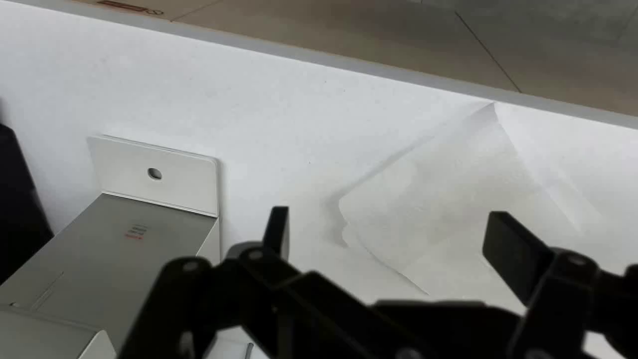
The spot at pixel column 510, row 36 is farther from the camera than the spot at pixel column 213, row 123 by 0.37 m.
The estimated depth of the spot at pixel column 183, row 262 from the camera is 0.11 m.
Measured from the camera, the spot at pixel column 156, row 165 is 0.51 m away.
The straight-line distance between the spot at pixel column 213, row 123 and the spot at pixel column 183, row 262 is 0.40 m.
